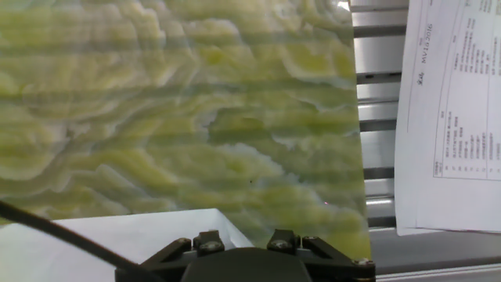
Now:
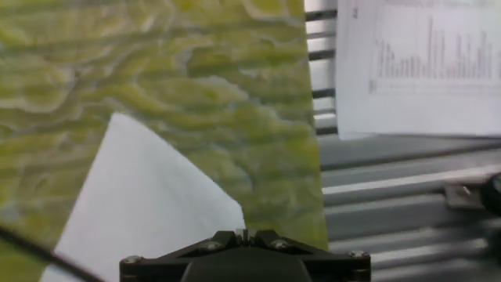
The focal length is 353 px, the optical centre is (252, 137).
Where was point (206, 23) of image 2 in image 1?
[236, 80]
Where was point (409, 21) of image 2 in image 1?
[480, 91]
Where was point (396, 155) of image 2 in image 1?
[469, 257]
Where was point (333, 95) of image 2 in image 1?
[391, 177]
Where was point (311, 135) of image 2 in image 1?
[362, 228]
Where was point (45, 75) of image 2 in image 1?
[27, 132]
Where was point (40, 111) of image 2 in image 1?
[15, 178]
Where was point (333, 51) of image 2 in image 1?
[391, 120]
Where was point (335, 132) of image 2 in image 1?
[392, 225]
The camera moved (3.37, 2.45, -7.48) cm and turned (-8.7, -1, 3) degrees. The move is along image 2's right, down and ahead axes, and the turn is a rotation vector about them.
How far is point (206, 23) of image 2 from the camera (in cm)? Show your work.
Match in image 1: (236, 80)
Lens distortion: small
Corrected for the turn = (236, 80) rotated by (8.7, 1, -3) degrees = (237, 24)
Shift in x = 237 − 206 = 31 px
Pixels from centre = 237 − 252 = -15 px
Depth = (focal length × move right − pixels from centre × move ahead) / shift = (353 × 3.37 − (-15) × (-7.48)) / 31 = (1189.61 − 112.2) / 31 = 1077.41 / 31 = 34.8 cm
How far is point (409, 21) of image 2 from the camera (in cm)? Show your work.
Match in image 1: (480, 91)
Lens distortion: small
Corrected for the turn = (480, 91) rotated by (8.7, 1, -3) degrees = (493, 21)
Shift in x = 493 − 409 = 84 px
Pixels from centre = 493 − 252 = 241 px
Depth = (focal length × move right − pixels from centre × move ahead) / shift = (353 × 3.37 − 241 × (-7.48)) / 84 = (1189.61 − (-1802.68)) / 84 = 2992.29 / 84 = 35.6 cm
